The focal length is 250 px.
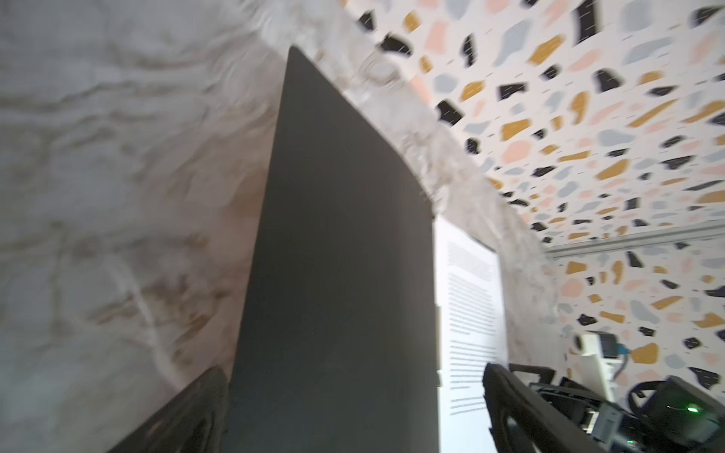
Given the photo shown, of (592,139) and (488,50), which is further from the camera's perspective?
(592,139)

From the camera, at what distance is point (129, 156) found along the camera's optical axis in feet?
0.48

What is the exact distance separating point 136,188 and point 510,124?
1.794ft

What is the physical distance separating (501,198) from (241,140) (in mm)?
575

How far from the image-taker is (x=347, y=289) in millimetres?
211

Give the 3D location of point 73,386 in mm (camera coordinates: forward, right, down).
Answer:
(116, -130, 64)

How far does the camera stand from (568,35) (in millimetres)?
340

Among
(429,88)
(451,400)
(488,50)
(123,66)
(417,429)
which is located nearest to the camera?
(123,66)

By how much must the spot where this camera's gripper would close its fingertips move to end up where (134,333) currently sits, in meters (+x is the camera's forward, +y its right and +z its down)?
(0.038, -0.115, -0.004)

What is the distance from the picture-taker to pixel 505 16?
332mm

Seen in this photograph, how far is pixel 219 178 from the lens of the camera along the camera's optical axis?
174 millimetres

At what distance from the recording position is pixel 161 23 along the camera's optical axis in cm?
16.9

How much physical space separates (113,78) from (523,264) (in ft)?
2.41

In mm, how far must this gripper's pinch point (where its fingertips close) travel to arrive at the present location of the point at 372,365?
135

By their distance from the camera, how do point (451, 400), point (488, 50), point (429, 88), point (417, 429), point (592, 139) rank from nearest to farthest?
point (417, 429), point (451, 400), point (488, 50), point (429, 88), point (592, 139)

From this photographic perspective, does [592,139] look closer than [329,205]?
No

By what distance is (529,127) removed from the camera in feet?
1.53

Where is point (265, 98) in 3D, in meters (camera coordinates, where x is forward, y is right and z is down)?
(0.211, -0.076, -0.108)

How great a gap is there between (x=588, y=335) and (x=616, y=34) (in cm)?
38.2

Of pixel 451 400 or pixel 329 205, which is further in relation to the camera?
pixel 451 400

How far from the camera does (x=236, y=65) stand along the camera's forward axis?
0.20m

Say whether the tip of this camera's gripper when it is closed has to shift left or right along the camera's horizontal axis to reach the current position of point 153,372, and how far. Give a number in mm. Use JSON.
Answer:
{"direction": "left", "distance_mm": 107}

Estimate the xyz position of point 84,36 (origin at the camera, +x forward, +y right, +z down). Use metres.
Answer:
(0.142, -0.152, -0.105)

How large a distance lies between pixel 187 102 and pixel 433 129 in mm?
351

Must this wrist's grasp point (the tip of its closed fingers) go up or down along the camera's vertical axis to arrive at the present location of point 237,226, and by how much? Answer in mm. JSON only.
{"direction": "up", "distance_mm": 58}

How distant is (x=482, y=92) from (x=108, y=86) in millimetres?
473

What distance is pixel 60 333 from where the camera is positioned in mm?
117
